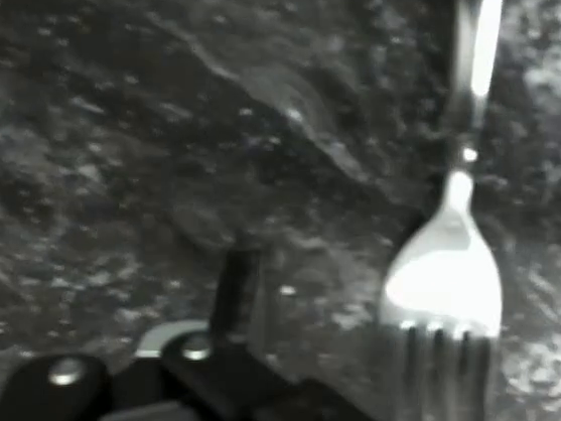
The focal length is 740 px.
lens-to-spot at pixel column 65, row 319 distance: 17.8 centimeters.
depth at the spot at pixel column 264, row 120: 15.8 centimeters.
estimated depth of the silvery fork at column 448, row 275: 16.3 centimeters.
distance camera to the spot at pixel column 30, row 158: 16.5 centimeters.
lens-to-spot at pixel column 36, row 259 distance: 17.3 centimeters.
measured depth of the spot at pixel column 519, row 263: 16.5 centimeters.
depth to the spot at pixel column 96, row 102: 16.0 centimeters.
